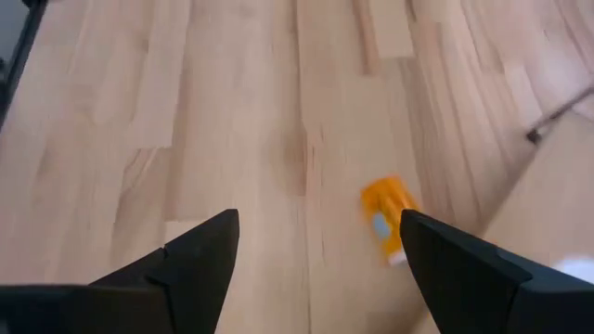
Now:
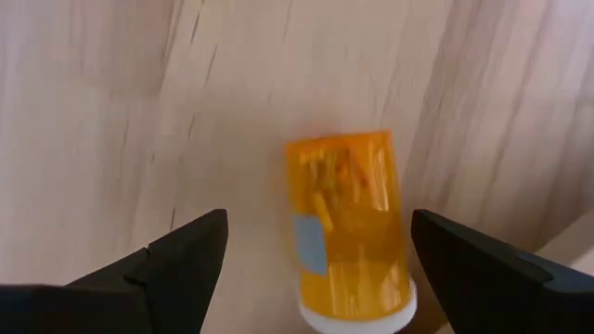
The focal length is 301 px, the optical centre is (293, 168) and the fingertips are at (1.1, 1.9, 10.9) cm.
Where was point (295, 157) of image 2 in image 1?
[365, 198]
